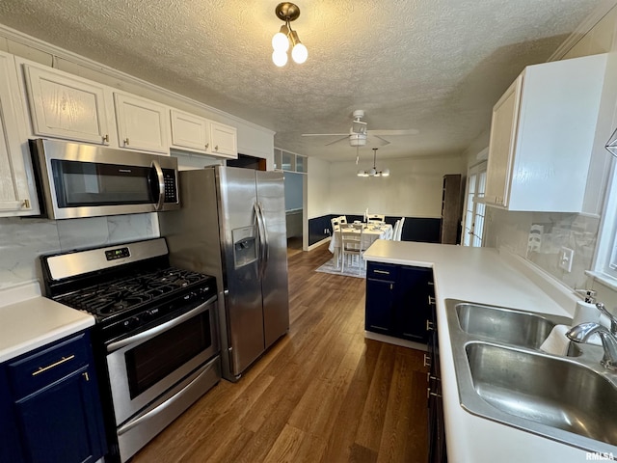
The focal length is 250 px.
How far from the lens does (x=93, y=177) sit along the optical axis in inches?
58.9

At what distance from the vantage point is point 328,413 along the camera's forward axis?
70.4 inches

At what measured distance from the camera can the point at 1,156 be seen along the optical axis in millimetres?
1225

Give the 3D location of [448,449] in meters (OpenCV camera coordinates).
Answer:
(0.36, 0.56, 0.65)

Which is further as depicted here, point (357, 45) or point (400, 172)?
point (400, 172)

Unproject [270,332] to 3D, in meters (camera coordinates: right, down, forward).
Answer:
(-0.37, 0.98, 2.47)

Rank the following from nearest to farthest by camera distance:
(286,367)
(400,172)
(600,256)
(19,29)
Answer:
(600,256) → (19,29) → (286,367) → (400,172)

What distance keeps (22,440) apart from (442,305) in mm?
2104

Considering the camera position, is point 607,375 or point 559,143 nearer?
point 607,375

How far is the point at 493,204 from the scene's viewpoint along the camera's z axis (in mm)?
1766

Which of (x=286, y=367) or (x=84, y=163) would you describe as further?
(x=286, y=367)

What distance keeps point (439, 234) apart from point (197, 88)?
6.67 meters

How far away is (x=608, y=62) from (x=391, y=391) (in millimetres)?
2322

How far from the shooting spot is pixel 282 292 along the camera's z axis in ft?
8.59

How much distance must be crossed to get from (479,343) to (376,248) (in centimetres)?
173

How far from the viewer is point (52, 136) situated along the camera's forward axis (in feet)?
4.50

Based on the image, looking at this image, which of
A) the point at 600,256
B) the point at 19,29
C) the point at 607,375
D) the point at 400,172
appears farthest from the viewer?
the point at 400,172

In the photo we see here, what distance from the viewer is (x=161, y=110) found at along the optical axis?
6.12 feet

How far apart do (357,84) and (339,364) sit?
244cm

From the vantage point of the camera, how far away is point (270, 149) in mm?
3820

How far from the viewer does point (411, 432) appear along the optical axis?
5.35 feet

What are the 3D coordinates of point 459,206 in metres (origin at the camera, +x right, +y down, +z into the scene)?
(3.26, -0.53, 5.49)

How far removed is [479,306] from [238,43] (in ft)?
6.94
